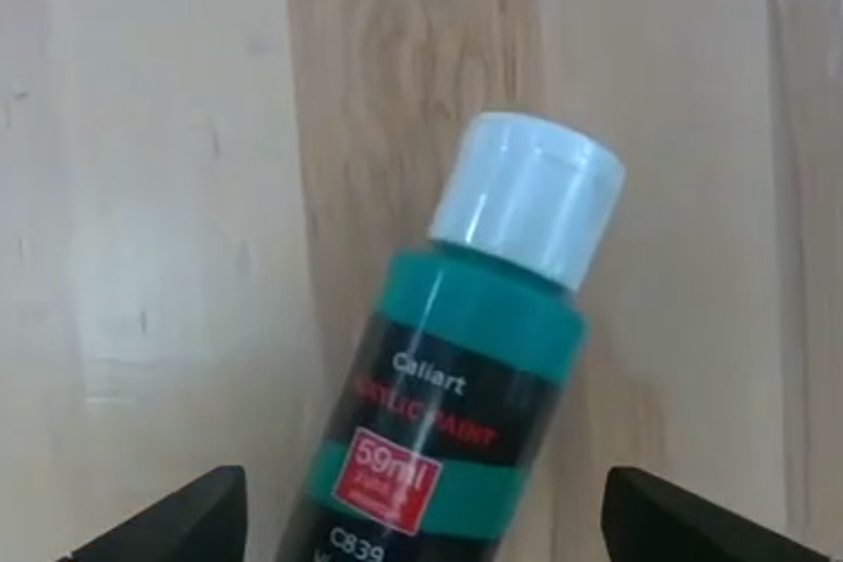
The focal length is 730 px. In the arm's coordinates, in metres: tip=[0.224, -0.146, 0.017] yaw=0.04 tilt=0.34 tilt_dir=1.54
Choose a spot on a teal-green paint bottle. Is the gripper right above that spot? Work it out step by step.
Teal-green paint bottle: at (417, 491)
Where the gripper would land: (443, 489)
Gap right in the image ≈ -0.004 m
Gap up in the image ≈ 0.001 m
Image right, in the arm's axes = (cos(yaw), sin(yaw)) = (cos(0.04), sin(0.04)) = (0.999, 0.040)
Image up, in the arm's axes = (-sin(yaw), cos(yaw)) = (-0.040, 0.999)
Move = gap right × image right + gap up × image up = -0.004 × (0.999, 0.040) + 0.001 × (-0.040, 0.999) = (-0.004, 0.001) m
Goal = tip + move = (0.224, -0.146) + (-0.004, 0.001) = (0.220, -0.145) m
Distance to move = √((-0.004)² + 0.001²) = 0.004 m
Lined up (within 0.02 m)? 0.004 < 0.02, so yes
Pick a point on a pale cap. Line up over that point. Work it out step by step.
Pale cap: at (536, 187)
Where the gripper would land: (443, 489)
Gap right in the image ≈ 0.015 m
Gap up in the image ≈ 0.044 m
Image right, in the arm's axes = (cos(yaw), sin(yaw)) = (cos(0.04), sin(0.04)) = (0.999, 0.040)
Image up, in the arm's axes = (-sin(yaw), cos(yaw)) = (-0.040, 0.999)
Move = gap right × image right + gap up × image up = 0.015 × (0.999, 0.040) + 0.044 × (-0.040, 0.999) = (0.013, 0.045) m
Goal = tip + move = (0.224, -0.146) + (0.013, 0.045) = (0.237, -0.101) m
Distance to move = √(0.013² + 0.045²) = 0.047 m
Already lined up (within 0.02 m)? 0.047 ≥ 0.02, so no
